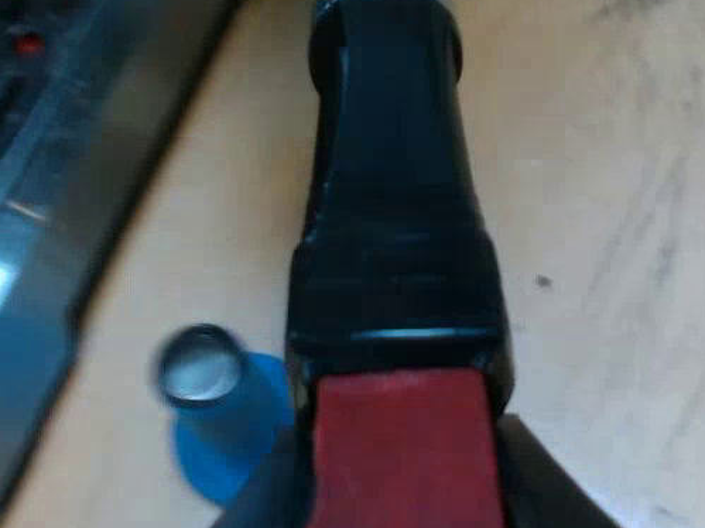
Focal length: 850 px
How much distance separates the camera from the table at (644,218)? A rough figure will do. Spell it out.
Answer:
thirty centimetres
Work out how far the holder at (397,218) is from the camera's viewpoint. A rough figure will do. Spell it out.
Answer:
eleven centimetres
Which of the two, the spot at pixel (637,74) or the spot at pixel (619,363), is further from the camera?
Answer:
the spot at pixel (637,74)
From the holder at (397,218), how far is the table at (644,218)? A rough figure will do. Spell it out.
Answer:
twenty-one centimetres
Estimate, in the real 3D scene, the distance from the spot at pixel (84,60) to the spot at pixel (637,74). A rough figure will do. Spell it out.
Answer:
twenty centimetres
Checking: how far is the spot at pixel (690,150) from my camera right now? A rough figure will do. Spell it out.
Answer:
thirty-one centimetres
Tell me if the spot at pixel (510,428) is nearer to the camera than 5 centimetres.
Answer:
nope
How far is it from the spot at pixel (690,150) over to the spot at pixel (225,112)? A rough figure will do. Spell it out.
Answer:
seventeen centimetres
